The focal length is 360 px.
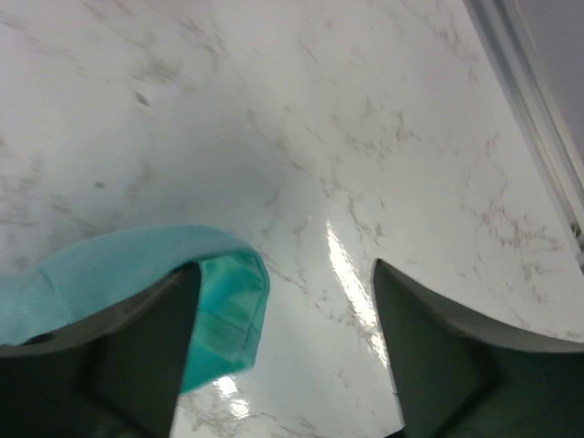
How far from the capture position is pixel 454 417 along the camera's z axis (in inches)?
3.02

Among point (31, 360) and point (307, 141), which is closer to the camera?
point (31, 360)

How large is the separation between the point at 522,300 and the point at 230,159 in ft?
0.924

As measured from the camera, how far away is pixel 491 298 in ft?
1.020

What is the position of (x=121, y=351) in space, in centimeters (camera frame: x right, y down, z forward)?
(-3.9, 3.0, 8.0)

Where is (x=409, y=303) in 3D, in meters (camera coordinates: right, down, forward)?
(0.034, 0.025, 0.105)

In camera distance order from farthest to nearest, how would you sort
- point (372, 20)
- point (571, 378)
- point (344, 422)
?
point (344, 422), point (372, 20), point (571, 378)

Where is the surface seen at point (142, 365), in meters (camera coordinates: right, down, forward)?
(-0.038, 0.038, 0.092)

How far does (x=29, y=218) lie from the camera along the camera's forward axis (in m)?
0.300

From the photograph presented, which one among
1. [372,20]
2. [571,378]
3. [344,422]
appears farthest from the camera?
[344,422]

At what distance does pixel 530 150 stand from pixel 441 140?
0.078m

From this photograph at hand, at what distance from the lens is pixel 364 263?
0.307m

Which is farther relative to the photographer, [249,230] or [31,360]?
[249,230]

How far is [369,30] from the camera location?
11.63 inches

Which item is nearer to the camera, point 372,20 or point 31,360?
point 31,360

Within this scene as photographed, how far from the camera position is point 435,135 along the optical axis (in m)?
0.301

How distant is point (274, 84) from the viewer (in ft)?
0.974

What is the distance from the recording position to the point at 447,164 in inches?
11.93

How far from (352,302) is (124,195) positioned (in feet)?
0.702

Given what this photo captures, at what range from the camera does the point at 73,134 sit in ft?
0.973

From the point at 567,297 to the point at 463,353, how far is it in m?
0.318

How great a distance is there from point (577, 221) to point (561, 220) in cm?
1.3

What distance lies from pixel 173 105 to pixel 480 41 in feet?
0.857
